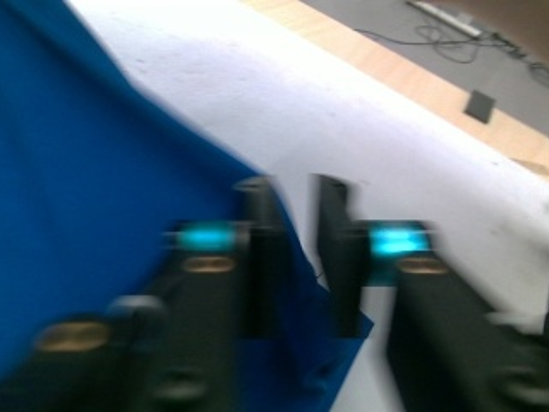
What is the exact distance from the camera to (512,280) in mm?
179

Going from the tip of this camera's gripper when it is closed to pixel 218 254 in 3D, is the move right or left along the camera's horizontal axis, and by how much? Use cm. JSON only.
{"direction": "left", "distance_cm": 1.7}

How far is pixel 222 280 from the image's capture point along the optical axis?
6.7 cm

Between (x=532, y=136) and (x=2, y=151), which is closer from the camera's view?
(x=2, y=151)

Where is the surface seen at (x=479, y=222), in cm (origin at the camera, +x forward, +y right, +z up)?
(20.0, 10.8, -0.9)

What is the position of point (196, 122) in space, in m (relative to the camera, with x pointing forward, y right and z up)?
(0.192, -0.041, 0.043)

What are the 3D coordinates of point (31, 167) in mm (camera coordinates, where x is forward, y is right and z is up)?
(136, -92, 15)

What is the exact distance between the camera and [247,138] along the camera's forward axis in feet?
0.639

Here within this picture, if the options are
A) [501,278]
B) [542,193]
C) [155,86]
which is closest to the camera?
[501,278]

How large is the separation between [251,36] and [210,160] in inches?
5.74

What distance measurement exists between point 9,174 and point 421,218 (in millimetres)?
181

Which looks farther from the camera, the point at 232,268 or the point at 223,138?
the point at 223,138

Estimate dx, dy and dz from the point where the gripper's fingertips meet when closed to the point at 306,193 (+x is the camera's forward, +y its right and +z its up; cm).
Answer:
(6.9, 0.9, 0.8)

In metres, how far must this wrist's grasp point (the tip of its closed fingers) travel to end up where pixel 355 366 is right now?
0.056

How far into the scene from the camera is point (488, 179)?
22.7 cm

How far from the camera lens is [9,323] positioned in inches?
3.80

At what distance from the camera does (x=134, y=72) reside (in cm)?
20.6

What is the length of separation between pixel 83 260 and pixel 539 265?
20.9cm

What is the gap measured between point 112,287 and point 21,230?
3.6cm

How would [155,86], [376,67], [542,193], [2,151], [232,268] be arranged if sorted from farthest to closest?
[376,67], [542,193], [155,86], [2,151], [232,268]

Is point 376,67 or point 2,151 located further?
point 376,67

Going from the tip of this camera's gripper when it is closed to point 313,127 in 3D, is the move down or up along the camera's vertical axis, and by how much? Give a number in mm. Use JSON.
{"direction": "up", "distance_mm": 47}

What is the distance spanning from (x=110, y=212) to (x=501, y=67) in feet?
8.764

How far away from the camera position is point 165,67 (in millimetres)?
216

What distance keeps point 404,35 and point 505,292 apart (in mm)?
2348

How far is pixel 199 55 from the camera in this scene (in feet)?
0.763

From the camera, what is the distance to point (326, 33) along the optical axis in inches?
12.26
